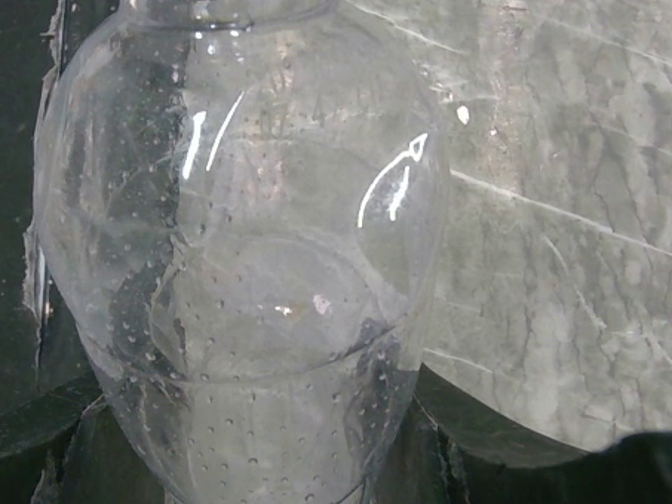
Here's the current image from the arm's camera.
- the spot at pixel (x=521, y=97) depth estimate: 265 millimeters
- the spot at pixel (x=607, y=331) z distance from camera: 253 millimeters
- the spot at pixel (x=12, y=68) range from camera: 286 millimeters
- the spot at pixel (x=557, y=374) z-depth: 254 millimeters
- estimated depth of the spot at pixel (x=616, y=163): 258 millimeters
